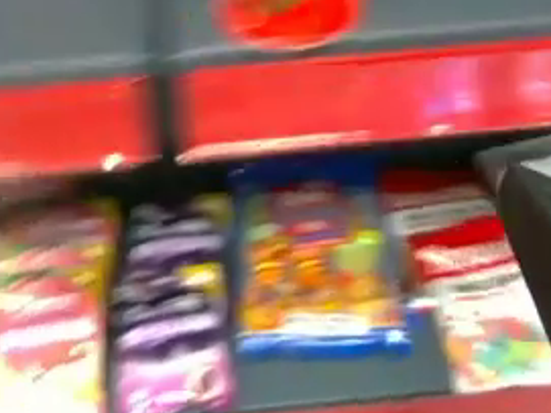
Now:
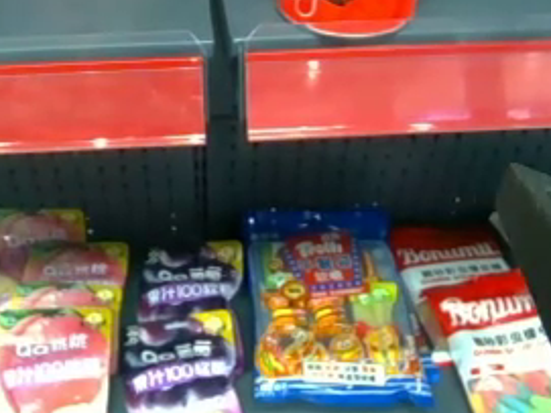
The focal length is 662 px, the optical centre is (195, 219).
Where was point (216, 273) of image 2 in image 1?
[202, 226]
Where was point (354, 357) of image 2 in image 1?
[336, 307]
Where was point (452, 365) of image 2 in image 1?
[431, 310]
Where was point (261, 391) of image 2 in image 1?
[245, 344]
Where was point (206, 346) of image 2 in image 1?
[191, 301]
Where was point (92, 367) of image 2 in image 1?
[83, 325]
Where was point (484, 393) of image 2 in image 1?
[461, 339]
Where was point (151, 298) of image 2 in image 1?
[139, 253]
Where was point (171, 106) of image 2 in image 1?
[114, 129]
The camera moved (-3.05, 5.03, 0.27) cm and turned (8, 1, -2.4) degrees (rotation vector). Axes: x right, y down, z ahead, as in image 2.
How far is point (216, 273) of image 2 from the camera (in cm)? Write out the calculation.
Match in image 1: (202, 226)
Lens distortion: small
With the camera's turn undone = (202, 226) rotated by (-8, -1, 2.4) degrees = (188, 319)
Disparity in y = 319 − 273 = 46 px
Pixels from centre = 319 − 219 = 100 px
Depth = (focal length × move down − pixels from centre × move ahead) / disparity = (662 × 5.03 − 100 × 0.27) / 46 = (3329.86 − 27) / 46 = 3302.86 / 46 = 71.8 cm
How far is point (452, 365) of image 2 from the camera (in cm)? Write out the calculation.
Match in image 1: (431, 310)
Lens distortion: small
With the camera's turn undone = (431, 310) rotated by (-8, -1, 2.4) degrees = (419, 416)
Disparity in y = 416 − 365 = 51 px
Pixels from centre = 416 − 219 = 197 px
Depth = (focal length × move down − pixels from centre × move ahead) / disparity = (662 × 5.03 − 197 × 0.27) / 51 = (3329.86 − 53.19) / 51 = 3276.67 / 51 = 64.2 cm
